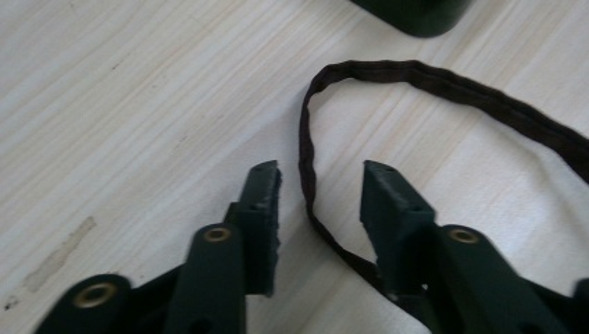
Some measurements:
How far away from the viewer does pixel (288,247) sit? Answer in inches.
5.0in

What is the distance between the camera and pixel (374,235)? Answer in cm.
8.9cm

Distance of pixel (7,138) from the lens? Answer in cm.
15.0cm

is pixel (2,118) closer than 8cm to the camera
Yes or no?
no

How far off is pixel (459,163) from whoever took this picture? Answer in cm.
13.0cm

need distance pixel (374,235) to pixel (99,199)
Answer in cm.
12.3cm

